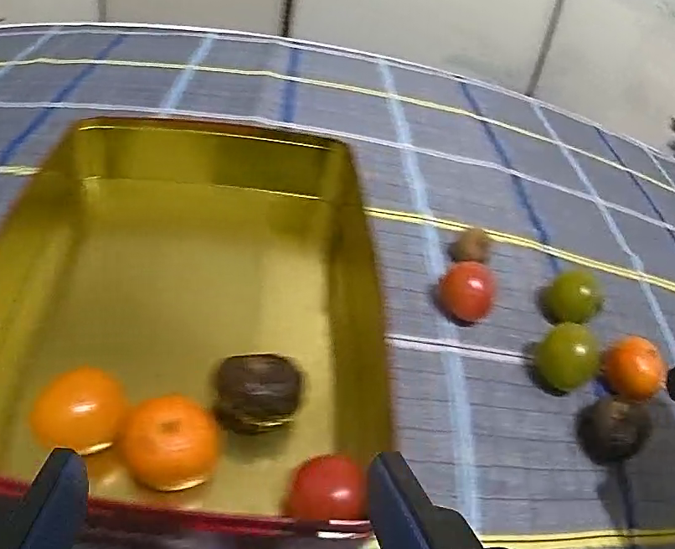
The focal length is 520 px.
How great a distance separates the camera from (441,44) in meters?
0.908

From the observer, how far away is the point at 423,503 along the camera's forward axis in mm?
91

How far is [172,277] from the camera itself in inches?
10.52

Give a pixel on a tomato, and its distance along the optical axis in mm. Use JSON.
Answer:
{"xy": [327, 489], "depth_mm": 170}

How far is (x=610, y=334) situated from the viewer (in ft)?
1.056

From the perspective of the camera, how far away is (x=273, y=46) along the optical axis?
0.566 metres

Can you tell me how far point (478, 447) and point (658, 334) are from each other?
0.698 feet

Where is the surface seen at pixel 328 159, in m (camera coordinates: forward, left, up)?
(0.320, 0.004, 0.072)

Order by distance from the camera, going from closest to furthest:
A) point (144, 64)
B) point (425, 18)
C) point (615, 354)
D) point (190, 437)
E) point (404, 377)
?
1. point (190, 437)
2. point (404, 377)
3. point (615, 354)
4. point (144, 64)
5. point (425, 18)

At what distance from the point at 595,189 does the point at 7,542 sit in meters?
0.547

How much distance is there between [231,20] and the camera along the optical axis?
92.4cm

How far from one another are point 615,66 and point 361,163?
0.800 metres

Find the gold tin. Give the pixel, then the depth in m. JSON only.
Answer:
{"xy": [136, 275], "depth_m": 0.263}

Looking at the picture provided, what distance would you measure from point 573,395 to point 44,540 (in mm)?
279

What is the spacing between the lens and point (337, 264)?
303 millimetres

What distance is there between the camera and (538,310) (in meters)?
0.319

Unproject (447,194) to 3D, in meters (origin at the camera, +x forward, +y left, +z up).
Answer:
(0.393, -0.087, 0.062)

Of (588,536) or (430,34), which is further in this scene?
(430,34)

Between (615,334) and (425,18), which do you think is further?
(425,18)
